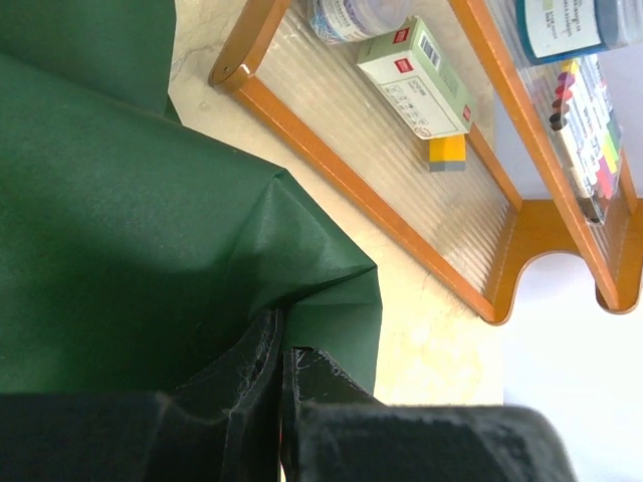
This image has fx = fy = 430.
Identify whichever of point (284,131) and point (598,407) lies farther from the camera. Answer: point (598,407)
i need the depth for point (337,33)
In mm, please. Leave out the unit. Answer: 328
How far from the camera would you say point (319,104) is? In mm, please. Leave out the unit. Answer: 361
